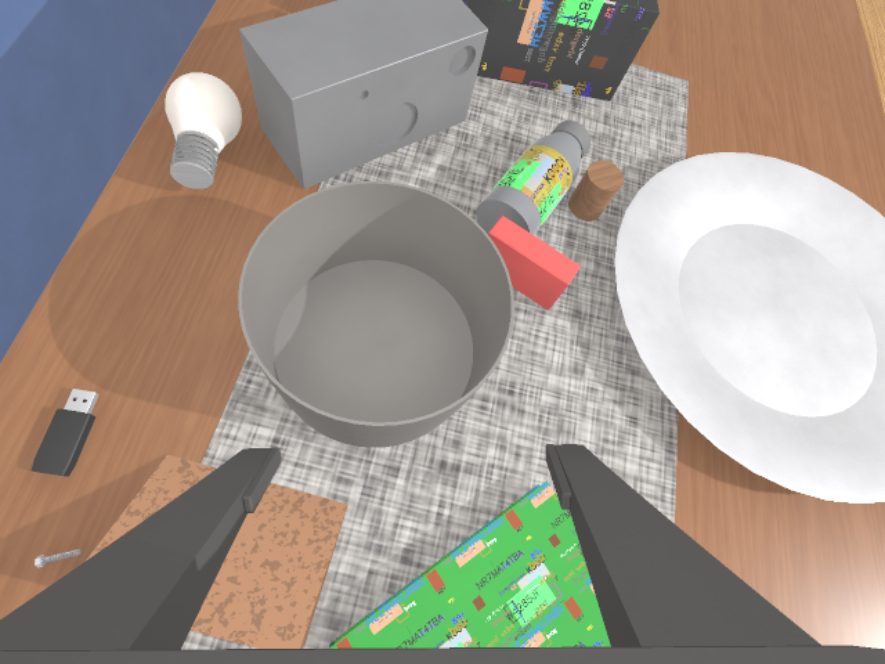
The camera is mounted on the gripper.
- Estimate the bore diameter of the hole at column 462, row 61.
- roughly 2.2 centimeters
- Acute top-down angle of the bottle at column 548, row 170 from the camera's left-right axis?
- roughly 56°
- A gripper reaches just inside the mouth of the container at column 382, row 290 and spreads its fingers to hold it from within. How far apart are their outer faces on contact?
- roughly 13.0 centimeters
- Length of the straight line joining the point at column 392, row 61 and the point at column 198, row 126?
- roughly 12.8 centimeters
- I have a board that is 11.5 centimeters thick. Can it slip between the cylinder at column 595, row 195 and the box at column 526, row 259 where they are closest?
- no
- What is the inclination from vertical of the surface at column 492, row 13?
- roughly 0°
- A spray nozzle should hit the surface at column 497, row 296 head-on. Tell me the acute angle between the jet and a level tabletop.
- roughly 3°
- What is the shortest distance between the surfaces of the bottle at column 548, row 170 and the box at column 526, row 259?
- roughly 0.6 centimeters
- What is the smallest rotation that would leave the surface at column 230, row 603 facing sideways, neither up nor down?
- roughly 59°
